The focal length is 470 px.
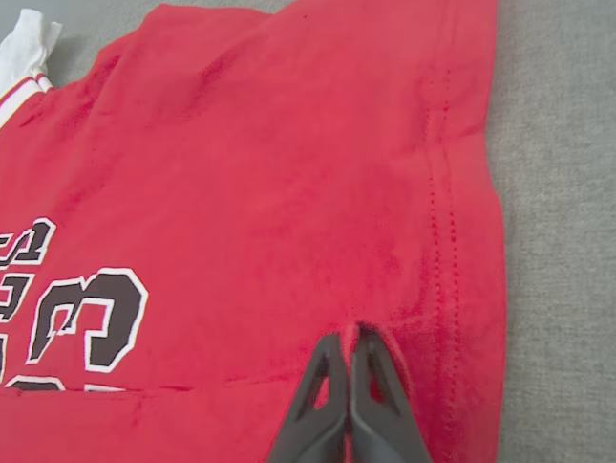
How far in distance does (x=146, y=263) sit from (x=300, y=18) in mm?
110

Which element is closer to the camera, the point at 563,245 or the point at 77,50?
the point at 563,245

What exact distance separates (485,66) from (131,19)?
23.4cm

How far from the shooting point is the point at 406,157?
14.2 cm

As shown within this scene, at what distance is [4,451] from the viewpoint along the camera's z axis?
177 millimetres

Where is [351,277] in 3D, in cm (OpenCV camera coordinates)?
(1.3, 1.4, 13.8)

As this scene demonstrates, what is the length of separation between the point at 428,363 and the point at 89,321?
0.144m

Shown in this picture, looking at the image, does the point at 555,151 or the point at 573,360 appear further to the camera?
the point at 555,151

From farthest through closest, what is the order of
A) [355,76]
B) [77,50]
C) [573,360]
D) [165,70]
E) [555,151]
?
[77,50], [165,70], [355,76], [555,151], [573,360]

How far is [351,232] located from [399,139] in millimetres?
31

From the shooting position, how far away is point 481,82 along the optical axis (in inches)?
5.65

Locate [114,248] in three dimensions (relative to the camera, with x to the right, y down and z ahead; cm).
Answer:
(-8.2, 0.8, 20.7)

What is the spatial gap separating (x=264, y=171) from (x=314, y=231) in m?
0.037

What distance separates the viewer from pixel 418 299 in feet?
0.403

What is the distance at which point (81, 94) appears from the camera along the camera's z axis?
257 mm

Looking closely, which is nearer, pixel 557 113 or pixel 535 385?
pixel 535 385

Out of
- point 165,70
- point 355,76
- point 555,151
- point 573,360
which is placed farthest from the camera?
point 165,70

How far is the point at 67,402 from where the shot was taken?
0.175 meters

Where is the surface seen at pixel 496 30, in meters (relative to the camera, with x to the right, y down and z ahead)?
(0.057, -0.060, 0.147)

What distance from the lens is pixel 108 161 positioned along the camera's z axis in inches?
9.14

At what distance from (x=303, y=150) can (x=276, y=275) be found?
46 millimetres

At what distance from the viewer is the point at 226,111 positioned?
0.650 ft

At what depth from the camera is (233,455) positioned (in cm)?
13.2
